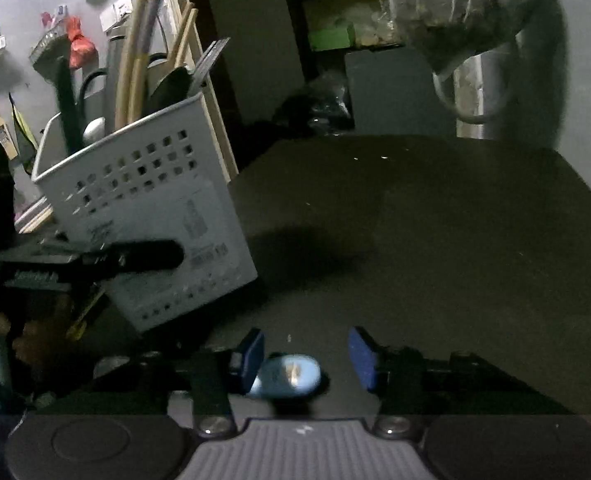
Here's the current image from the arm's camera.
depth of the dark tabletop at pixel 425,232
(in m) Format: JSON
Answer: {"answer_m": 0.244}
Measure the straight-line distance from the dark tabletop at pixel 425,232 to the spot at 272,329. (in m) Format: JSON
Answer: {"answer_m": 0.150}
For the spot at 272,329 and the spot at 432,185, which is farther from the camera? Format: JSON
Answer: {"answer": "spot at 432,185"}
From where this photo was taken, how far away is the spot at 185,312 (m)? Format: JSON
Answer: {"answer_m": 0.222}
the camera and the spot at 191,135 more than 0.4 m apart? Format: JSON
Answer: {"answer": false}
